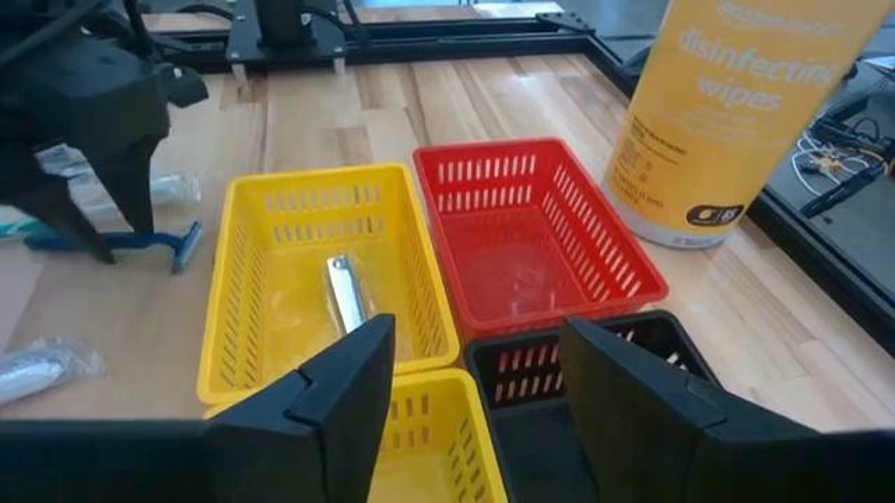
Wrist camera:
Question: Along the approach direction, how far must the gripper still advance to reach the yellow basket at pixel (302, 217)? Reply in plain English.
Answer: 20.1 cm along the approach axis.

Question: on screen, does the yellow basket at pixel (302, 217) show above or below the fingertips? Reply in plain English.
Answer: In the frame, the yellow basket at pixel (302, 217) is above the fingertips.

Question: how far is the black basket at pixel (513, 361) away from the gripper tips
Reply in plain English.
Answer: Something like 12.1 cm.

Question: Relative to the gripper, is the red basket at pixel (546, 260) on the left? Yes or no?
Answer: No

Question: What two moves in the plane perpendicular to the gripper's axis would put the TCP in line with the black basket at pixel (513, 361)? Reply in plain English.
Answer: Aligning the claw with the black basket at pixel (513, 361) in the end effector's frame takes 2.3 cm to the right and 7.1 cm down.

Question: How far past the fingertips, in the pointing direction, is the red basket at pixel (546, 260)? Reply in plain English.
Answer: 20.8 cm more.

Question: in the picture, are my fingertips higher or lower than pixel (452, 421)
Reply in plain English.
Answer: The fingertips are higher in the picture.

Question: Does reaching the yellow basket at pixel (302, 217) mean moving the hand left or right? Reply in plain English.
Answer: Left.

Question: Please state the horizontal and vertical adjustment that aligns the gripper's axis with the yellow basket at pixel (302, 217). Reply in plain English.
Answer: It's 10.7 cm to the left and 2.9 cm down in the gripper's frame.

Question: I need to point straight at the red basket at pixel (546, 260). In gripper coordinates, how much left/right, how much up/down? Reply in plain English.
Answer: The sideways and vertical offset from the gripper's axis to the red basket at pixel (546, 260) is 6.2 cm to the right and 6.3 cm down.

